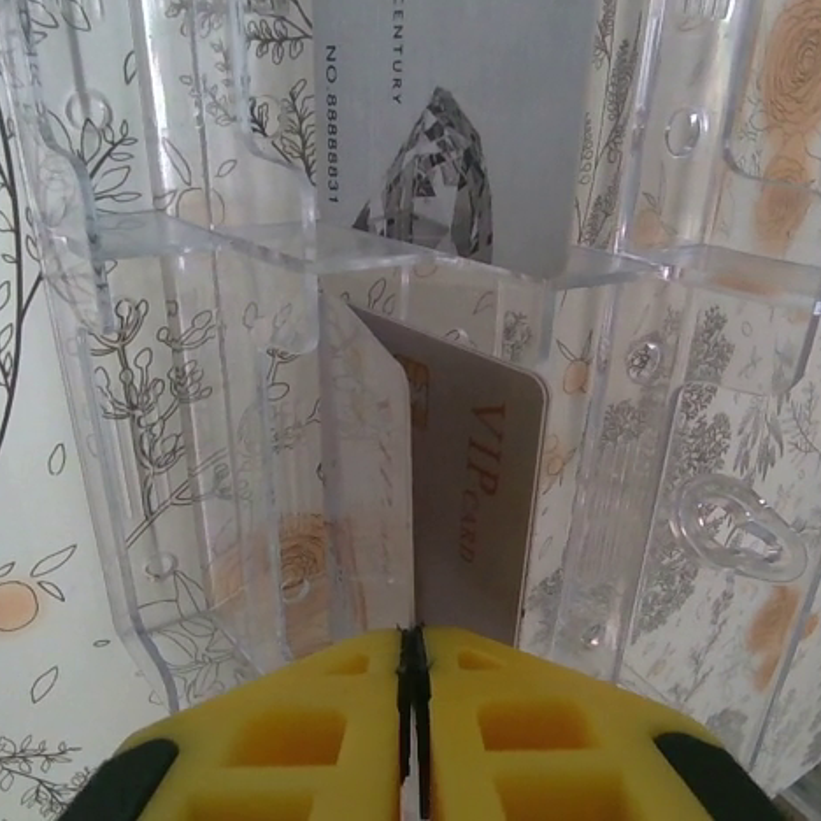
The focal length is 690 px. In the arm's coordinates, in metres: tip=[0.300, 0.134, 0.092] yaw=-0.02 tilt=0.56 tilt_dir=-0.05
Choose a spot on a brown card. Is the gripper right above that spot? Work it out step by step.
Brown card: at (486, 488)
Where the gripper would land: (216, 426)
Offset right in the image ≈ 0.022 m
Offset up in the image ≈ 0.012 m (measured parallel to the ground, though from here the point appears below the landing spot)
Image right, in the arm's axes = (cos(yaw), sin(yaw)) = (cos(-0.02), sin(-0.02)) = (1.000, -0.020)
Image up, in the arm's axes = (-sin(yaw), cos(yaw)) = (0.020, 1.000)
Move = offset right · image right + offset up · image up = 0.022 · (1.000, -0.020) + 0.012 · (0.020, 1.000) = (0.022, 0.012) m
New position = tip + move = (0.300, 0.134) + (0.022, 0.012) = (0.322, 0.146) m
Distance to move = √(0.022² + 0.012²) = 0.025 m
Lined up (within 0.02 m)? 0.025 ≥ 0.02, so no
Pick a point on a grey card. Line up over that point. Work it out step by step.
Grey card: at (469, 102)
Where the gripper would land: (216, 426)
Offset right in the image ≈ 0.023 m
Offset up in the image ≈ 0.068 m
Image right, in the arm's axes = (cos(yaw), sin(yaw)) = (cos(-0.02), sin(-0.02)) = (1.000, -0.020)
Image up, in the arm's axes = (-sin(yaw), cos(yaw)) = (0.020, 1.000)
Move = offset right · image right + offset up · image up = 0.023 · (1.000, -0.020) + 0.068 · (0.020, 1.000) = (0.024, 0.068) m
New position = tip + move = (0.300, 0.134) + (0.024, 0.068) = (0.324, 0.202) m
Distance to move = √(0.024² + 0.068²) = 0.072 m
Lined up to begin with (within 0.02 m)? 0.072 ≥ 0.02, so no
